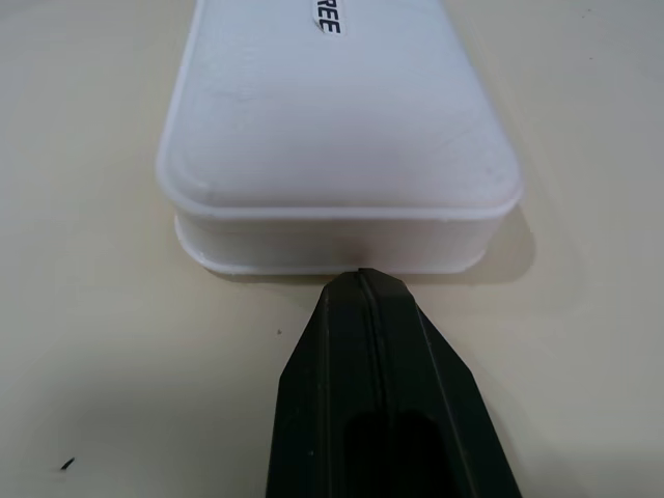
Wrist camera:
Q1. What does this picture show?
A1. A dark gripper points at a white, round-cornered box with a small label, resting on a pale surface.

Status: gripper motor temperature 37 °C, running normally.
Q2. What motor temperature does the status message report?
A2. 37 °C

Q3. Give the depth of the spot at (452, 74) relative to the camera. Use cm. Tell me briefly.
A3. The distance between the lens and the spot at (452, 74) is 10.4 cm.

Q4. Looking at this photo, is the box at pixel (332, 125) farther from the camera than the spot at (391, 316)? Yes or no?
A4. Yes.

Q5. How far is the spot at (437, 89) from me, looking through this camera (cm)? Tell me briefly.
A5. The z-distance from the camera to the spot at (437, 89) is 10.0 cm.

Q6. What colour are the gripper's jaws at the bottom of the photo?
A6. Black or very dark

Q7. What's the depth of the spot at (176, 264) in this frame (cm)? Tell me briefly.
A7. The spot at (176, 264) is at a depth of 9.9 cm.

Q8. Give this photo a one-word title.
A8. Box

